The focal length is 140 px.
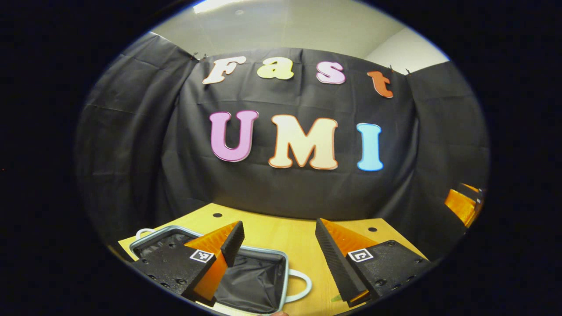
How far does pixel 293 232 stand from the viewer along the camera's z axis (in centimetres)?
54.3

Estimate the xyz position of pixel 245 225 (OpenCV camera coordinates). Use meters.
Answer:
(-0.164, 0.344, 0.580)

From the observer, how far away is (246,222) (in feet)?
1.997

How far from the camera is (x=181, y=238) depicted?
1.030ft

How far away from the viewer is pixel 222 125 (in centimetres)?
73.5

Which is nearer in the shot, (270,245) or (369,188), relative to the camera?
(270,245)

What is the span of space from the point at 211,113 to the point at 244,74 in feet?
1.167

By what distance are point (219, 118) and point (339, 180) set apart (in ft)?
2.563

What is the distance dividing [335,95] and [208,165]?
2.894 ft

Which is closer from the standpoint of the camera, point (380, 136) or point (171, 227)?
point (171, 227)

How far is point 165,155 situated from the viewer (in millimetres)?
781

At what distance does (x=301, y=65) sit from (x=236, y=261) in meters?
1.143

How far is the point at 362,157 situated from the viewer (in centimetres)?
67.7

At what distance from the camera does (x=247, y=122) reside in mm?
713

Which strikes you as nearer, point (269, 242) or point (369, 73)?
point (269, 242)

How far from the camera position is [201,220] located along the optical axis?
1.806 feet

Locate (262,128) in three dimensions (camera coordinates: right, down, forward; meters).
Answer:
(-0.095, -0.190, 0.718)

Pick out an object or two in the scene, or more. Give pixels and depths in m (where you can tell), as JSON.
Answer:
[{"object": "desk", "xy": [281, 232], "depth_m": 0.544}, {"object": "suitcase", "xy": [258, 281]}]
